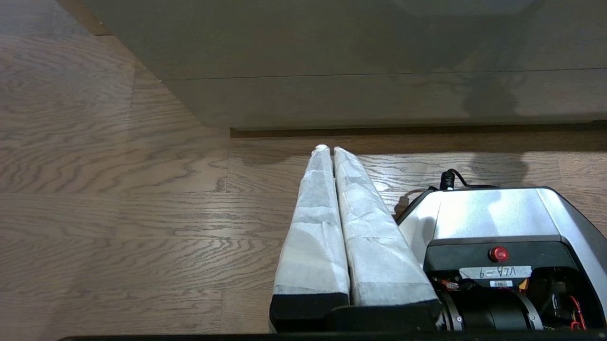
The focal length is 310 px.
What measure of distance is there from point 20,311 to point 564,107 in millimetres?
1471

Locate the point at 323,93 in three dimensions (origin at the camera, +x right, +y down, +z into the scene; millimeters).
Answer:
(37, -173, 659)

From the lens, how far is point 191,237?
85.5cm

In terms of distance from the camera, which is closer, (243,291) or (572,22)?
(572,22)

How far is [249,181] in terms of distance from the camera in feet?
2.904

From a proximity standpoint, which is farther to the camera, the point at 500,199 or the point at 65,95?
the point at 65,95

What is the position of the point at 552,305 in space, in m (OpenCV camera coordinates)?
(0.466, 0.248, 0.585)

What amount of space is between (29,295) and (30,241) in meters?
0.145

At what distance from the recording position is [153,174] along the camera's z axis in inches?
35.30

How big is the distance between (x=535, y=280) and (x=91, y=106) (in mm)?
1233

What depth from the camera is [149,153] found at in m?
0.912

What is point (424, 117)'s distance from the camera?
2.535 feet

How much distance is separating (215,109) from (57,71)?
2.199 feet

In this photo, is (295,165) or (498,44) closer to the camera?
(498,44)

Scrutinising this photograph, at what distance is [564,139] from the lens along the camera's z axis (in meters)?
0.884

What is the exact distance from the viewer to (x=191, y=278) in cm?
83.1

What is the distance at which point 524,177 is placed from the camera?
0.865 m

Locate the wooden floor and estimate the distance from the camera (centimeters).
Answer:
(118, 213), 87.5 centimeters
